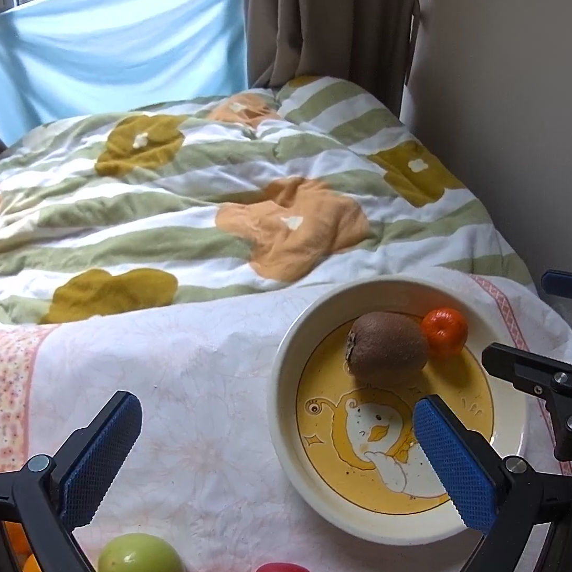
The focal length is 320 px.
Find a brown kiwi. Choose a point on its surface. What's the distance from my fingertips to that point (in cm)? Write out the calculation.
Where the fingertips would meet: pixel (278, 387), depth ≈ 13.1 cm
Brown kiwi: pixel (386, 345), depth ≈ 20.1 cm
Forward = object depth - fingertip depth = 20.1 - 13.1 = 7.0 cm
Right of the fingertips ≈ 7.0 cm
Down from the fingertips ≈ -0.7 cm
Distance = √(forward² + right² + down²) = √(7.0² + 7.0² + (-0.7)²) = 9.9 cm
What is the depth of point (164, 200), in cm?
60.7
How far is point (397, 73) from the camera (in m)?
0.936
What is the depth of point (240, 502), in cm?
18.2
